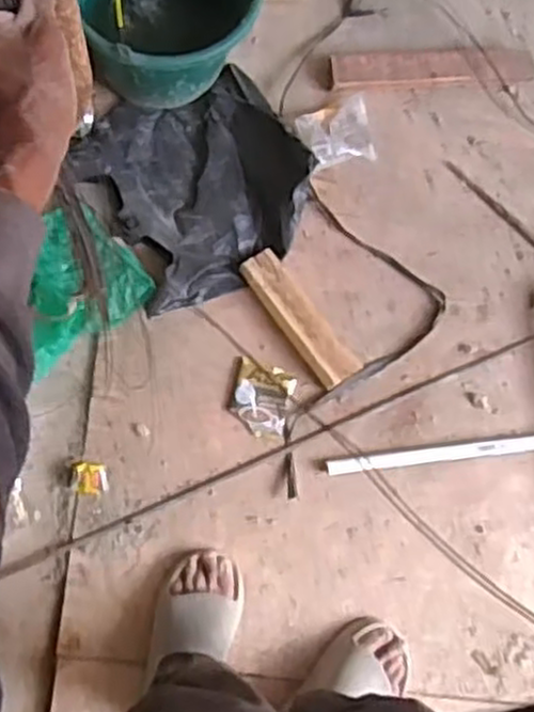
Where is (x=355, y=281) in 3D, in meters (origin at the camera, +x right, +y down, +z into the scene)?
(0.139, -0.120, 1.308)

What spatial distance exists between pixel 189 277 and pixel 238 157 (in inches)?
8.60

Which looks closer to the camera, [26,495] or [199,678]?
[199,678]

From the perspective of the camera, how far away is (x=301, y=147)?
1.25 meters

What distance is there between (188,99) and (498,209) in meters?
0.54

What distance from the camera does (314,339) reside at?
1.25 m

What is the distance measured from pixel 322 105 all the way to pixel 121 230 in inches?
15.58

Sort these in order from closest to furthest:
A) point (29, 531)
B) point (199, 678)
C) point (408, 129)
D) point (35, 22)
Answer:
point (35, 22) < point (199, 678) < point (29, 531) < point (408, 129)

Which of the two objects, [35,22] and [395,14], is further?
[395,14]

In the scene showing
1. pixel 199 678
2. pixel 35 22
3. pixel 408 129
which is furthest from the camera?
pixel 408 129

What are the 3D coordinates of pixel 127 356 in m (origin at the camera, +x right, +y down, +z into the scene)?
(-0.213, 0.000, 1.235)

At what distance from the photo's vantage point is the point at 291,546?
1248mm

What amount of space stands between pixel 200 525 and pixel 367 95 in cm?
74.1

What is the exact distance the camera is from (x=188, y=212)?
1271mm

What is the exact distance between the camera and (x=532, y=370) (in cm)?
132.5

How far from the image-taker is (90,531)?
120.4 cm

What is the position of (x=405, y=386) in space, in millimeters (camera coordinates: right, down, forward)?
(211, 45, 1298)

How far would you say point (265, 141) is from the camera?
1.29 meters

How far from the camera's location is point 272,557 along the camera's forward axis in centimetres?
123.9

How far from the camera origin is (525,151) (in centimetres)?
133.9

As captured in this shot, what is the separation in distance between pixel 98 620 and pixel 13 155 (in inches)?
36.93

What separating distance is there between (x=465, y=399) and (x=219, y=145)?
1.827 feet

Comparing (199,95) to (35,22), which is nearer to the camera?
(35,22)
